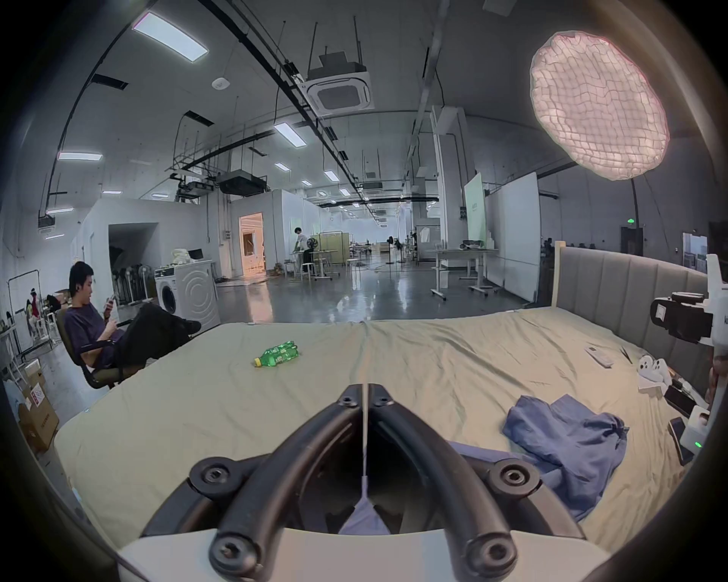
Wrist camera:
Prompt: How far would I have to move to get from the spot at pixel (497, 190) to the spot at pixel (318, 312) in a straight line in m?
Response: 3.67 m

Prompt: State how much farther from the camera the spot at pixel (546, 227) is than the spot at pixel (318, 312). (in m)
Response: 3.46 m

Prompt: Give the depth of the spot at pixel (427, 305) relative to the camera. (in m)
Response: 2.95 m

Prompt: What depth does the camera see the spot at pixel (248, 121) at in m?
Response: 3.82 m

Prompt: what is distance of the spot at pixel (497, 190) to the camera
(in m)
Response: 3.10 m

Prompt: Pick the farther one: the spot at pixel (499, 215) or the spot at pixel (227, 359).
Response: The spot at pixel (499, 215)

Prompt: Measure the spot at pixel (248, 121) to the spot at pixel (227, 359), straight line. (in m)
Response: 6.03 m

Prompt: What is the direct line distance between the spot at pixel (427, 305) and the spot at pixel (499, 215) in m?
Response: 2.14 m

